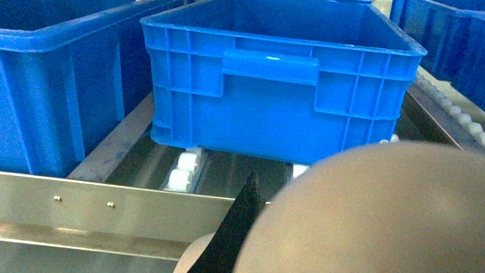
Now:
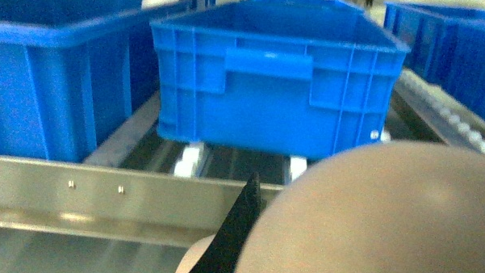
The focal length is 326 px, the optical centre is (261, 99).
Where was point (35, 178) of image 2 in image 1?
[18, 190]
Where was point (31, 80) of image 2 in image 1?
[6, 87]
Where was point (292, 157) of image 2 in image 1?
[295, 165]
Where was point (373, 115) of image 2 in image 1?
[383, 122]
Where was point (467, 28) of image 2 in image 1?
[480, 21]
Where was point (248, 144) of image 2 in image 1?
[248, 150]
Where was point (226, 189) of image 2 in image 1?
[224, 203]
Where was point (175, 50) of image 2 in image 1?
[168, 50]
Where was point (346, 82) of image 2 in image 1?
[355, 87]
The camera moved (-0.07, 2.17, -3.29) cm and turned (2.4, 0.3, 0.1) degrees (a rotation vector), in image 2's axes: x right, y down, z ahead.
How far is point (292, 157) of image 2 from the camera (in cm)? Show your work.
Same point in image 1: (295, 165)
Lens distortion: small
Corrected for the turn = (295, 165) rotated by (-2.4, -0.3, -0.1) degrees = (294, 179)
Shift in y = 179 - 157 = 22 px
Pixels from centre = 179 - 99 = 80 px
Depth = (focal length · move down - pixels from centre · move ahead) / shift = (326 · 2.17 - 80 · (-3.29)) / 22 = (707.42 - (-263.2)) / 22 = 970.62 / 22 = 44.1 cm
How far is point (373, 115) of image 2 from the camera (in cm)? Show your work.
Same point in image 1: (383, 122)
Lens distortion: small
Corrected for the turn = (383, 122) rotated by (-2.4, -0.3, -0.1) degrees = (382, 136)
Shift in y = 136 - 115 = 21 px
Pixels from centre = 136 - 99 = 37 px
Depth = (focal length · move down - pixels from centre · move ahead) / shift = (326 · 2.17 - 37 · (-3.29)) / 21 = (707.42 - (-121.73)) / 21 = 829.15 / 21 = 39.5 cm
